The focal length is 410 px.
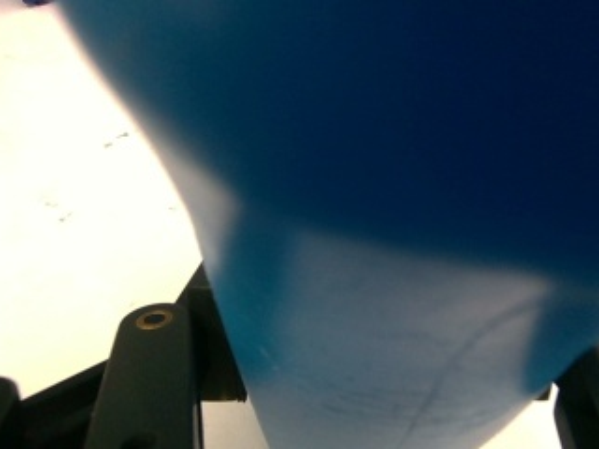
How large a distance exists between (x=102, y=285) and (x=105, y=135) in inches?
3.95

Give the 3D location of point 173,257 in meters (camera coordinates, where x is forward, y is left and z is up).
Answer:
(0.192, 0.058, -0.015)

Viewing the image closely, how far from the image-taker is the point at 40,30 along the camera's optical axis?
30.8cm

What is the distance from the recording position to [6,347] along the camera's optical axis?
0.553 feet

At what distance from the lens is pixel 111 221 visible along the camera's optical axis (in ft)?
0.670

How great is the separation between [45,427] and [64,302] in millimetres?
129

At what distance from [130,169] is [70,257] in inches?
2.25

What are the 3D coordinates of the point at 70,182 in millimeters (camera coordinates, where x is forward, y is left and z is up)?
(220, 121, 22)

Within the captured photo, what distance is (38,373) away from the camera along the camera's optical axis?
16.2 centimetres

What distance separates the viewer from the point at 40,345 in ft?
0.554

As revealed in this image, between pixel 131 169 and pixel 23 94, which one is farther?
pixel 23 94

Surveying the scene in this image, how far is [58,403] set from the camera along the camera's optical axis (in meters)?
0.069

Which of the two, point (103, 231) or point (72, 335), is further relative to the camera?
point (103, 231)

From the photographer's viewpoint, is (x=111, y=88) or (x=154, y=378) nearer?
(x=154, y=378)

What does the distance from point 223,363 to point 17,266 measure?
0.155 m

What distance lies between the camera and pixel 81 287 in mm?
184

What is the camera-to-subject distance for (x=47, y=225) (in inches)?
8.02
